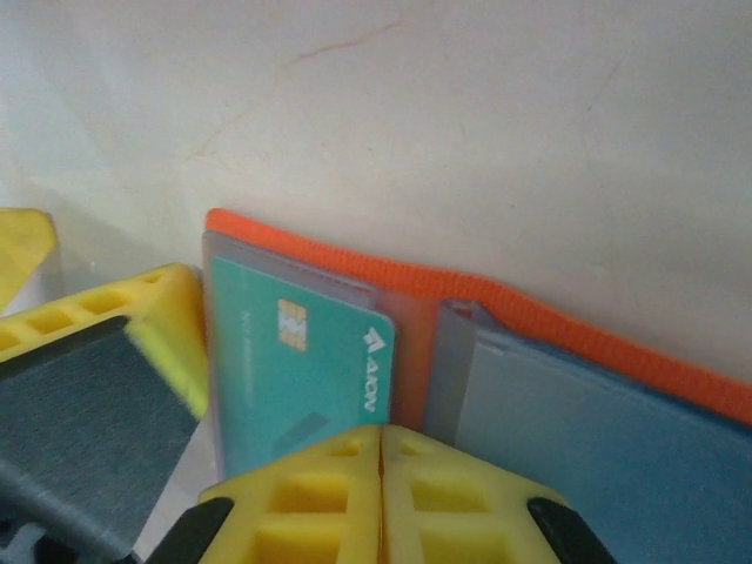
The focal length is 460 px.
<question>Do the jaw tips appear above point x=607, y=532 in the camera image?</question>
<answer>Yes.</answer>
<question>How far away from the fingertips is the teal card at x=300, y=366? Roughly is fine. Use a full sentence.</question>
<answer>The distance separating the teal card at x=300, y=366 from the fingertips is 1 in.</answer>
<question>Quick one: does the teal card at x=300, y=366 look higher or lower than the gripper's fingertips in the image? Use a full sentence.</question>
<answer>In the image, the teal card at x=300, y=366 appears higher than the gripper's fingertips.</answer>
